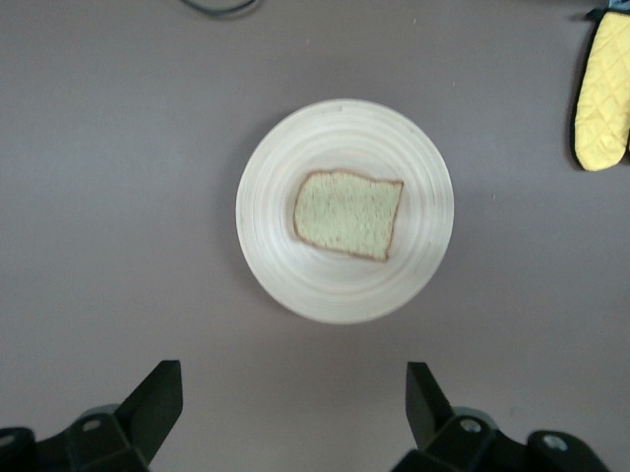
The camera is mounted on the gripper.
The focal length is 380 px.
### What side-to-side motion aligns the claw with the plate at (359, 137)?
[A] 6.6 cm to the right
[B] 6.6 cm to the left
A

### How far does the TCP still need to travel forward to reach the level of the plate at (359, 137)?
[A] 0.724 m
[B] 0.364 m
B

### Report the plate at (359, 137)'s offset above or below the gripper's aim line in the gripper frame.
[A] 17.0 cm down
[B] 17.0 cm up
B

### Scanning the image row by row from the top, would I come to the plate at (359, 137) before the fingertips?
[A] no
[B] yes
B

